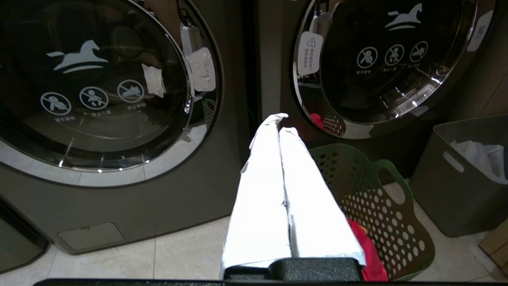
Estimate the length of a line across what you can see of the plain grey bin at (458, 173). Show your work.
Actual span: about 37.4 cm
Endpoints: (458, 121), (458, 235)
Apparent span = 235 - 121 = 114 px
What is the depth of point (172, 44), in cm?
52.9
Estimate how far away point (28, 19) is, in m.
0.45
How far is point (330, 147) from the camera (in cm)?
78.1
